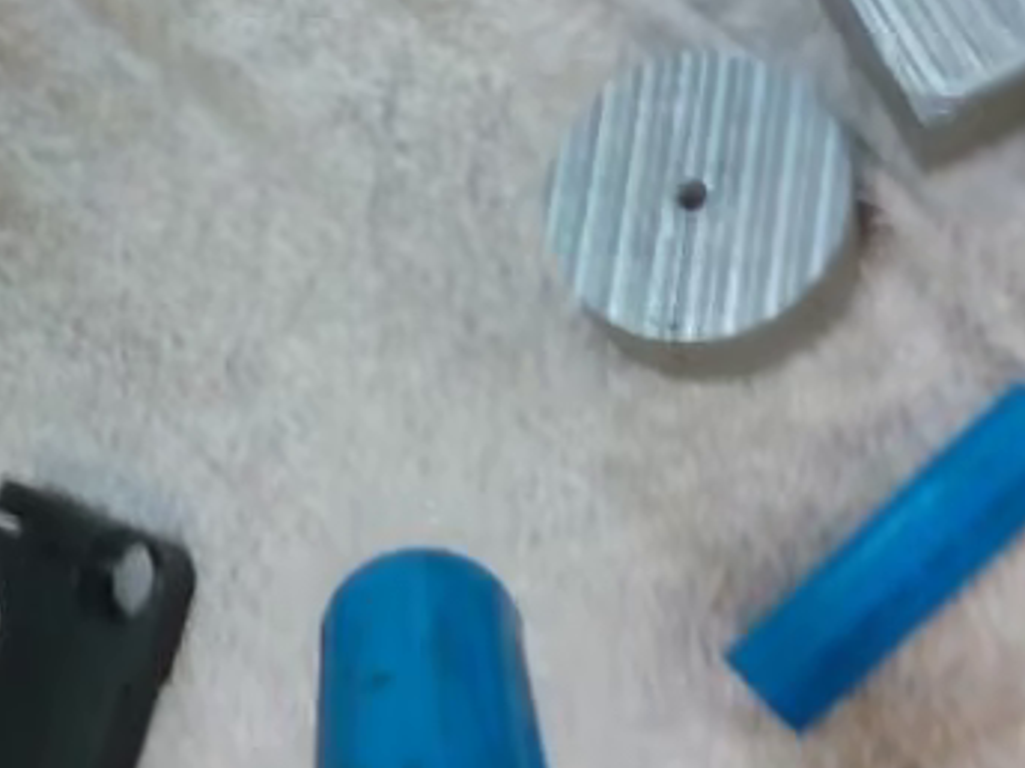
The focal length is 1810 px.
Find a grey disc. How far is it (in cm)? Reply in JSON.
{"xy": [698, 233], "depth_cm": 28.8}
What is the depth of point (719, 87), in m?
0.292
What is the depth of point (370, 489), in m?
0.326
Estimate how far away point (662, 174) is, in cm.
29.2
